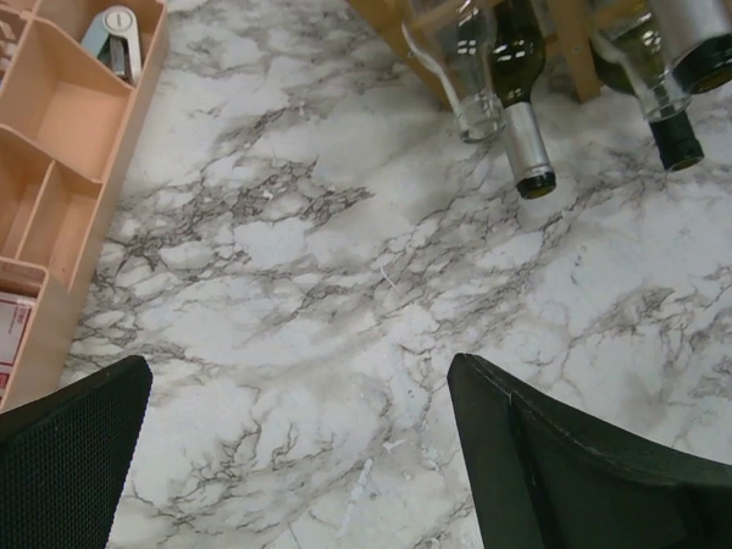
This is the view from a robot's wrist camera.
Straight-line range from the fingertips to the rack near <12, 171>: 30.2cm.
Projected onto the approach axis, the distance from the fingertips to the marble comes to 22.8cm.
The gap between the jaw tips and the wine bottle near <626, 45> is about 38.4cm.
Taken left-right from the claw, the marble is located 1.6cm to the right.
